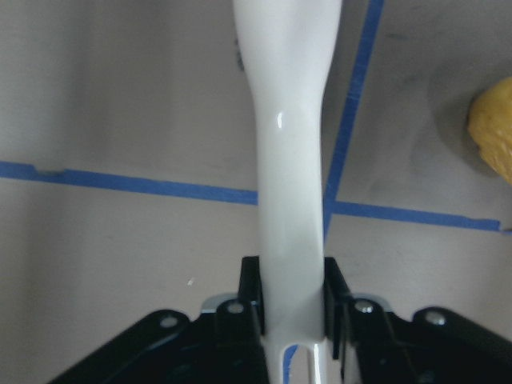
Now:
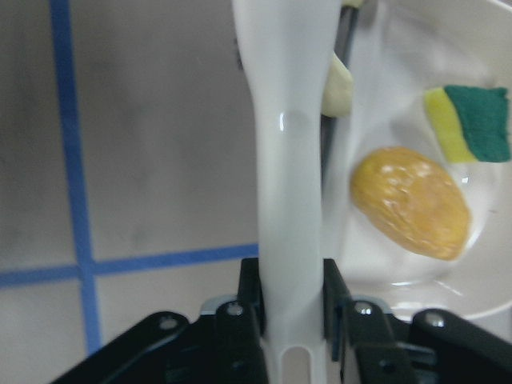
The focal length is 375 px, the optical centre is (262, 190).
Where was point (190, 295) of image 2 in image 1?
[382, 222]
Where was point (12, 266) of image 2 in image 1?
hidden
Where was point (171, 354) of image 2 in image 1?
on the gripper
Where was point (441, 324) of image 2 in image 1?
on the gripper
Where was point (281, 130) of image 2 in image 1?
moved
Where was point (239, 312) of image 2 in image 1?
on the gripper
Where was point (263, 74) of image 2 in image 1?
moved
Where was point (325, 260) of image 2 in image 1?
on the gripper
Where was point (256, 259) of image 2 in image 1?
on the gripper
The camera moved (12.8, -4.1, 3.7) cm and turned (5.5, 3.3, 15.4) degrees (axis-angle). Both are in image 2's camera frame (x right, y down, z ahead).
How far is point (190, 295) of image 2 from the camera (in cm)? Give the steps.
Same point in image 1: (382, 222)
Lens distortion: small
With the camera's turn undone = (382, 222) rotated by (-5.5, -3.3, -15.4) degrees = (369, 227)
Disparity in x = 369 - 190 = 179 px
Pixels from centre = 369 - 262 = 107 px
Depth = (focal length * move right - pixels from centre * move ahead) / disparity = (375 * 12.8 - 107 * 3.7) / 179 = (4800 - 395.9) / 179 = 4404.1 / 179 = 24.6 cm
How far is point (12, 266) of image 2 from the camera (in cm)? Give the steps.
Same point in image 1: hidden, so can't triangulate
Depth by eye ≈ 21.2 cm
